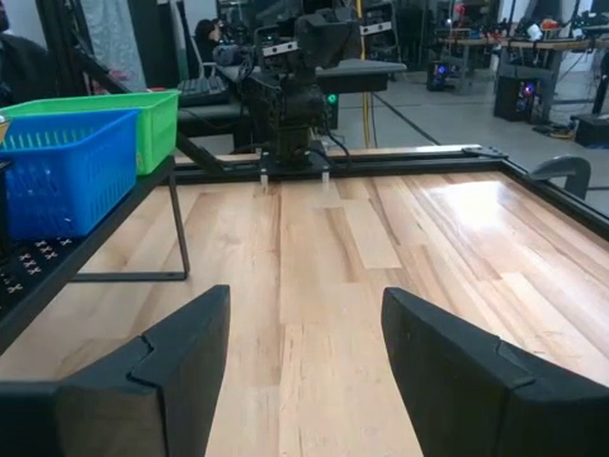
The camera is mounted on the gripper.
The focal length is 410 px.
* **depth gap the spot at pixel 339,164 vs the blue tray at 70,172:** 54.8 centimetres.
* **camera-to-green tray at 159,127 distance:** 34.3 centimetres.
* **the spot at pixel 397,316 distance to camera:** 9.7 centimetres.
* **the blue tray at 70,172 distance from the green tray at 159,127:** 14.5 centimetres.
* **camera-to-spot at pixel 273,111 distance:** 69.0 centimetres.
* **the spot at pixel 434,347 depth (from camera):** 8.0 centimetres.
